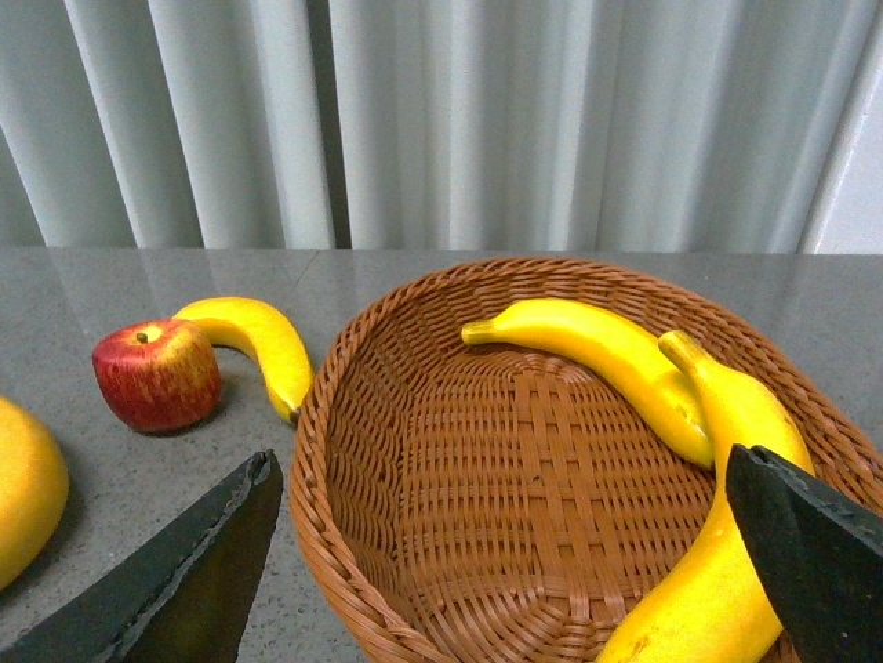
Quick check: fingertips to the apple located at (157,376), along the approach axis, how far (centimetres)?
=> 18.9 centimetres along the approach axis.
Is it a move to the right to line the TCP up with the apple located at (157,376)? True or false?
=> False
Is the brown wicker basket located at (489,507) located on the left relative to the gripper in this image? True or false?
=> False
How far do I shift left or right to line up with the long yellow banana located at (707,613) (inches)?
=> 3.2 inches right, roughly.
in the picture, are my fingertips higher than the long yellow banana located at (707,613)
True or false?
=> True.
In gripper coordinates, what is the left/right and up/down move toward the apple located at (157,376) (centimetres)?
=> It's 17.5 centimetres left and 11.0 centimetres down in the gripper's frame.
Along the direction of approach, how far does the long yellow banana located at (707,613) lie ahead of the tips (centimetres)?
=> I'd say 3.6 centimetres.
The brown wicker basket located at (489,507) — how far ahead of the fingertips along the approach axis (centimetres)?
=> I'd say 12.3 centimetres.
